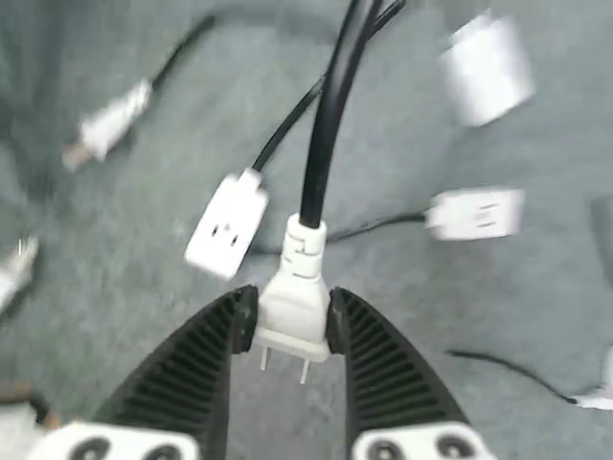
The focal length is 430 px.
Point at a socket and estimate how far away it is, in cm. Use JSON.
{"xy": [227, 225], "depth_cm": 23.6}
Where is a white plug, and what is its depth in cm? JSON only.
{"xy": [292, 321], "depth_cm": 12.6}
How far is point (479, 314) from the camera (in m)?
0.314
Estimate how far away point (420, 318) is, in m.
0.304
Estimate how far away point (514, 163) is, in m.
0.293
